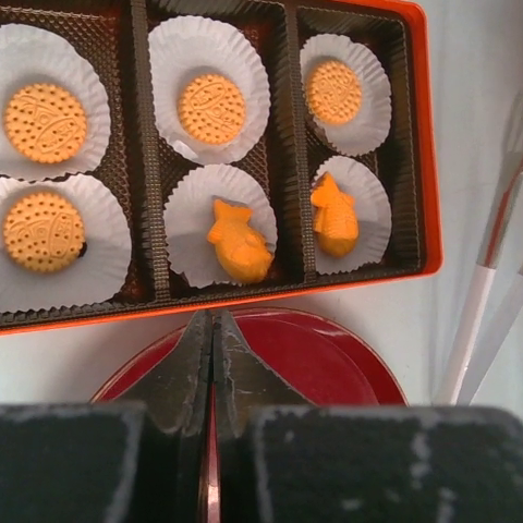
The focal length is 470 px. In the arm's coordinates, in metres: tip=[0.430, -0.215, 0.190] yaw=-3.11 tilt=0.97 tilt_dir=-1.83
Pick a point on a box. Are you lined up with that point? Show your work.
Box: pixel (421, 162)
Spot straight below the gripper: (124, 299)
Gap right in the image ~ 0.219 m
Gap up in the image ~ 0.098 m
Image right, in the arm's axes = (cos(yaw), sin(yaw)) = (cos(-3.11), sin(-3.11)) = (-1.000, -0.032)
Image up, in the arm's axes = (-sin(yaw), cos(yaw)) = (0.032, -1.000)
Move = gap right * image right + gap up * image up = 0.219 * (-1.000, -0.032) + 0.098 * (0.032, -1.000) = (-0.216, -0.105) m
Target = tip + move = (0.430, -0.215) + (-0.216, -0.105) = (0.214, -0.320) m
Distance to move = sqrt((-0.216)**2 + (-0.105)**2) = 0.240 m
Lined up (within 0.02 m)? 0.240 >= 0.02, so no
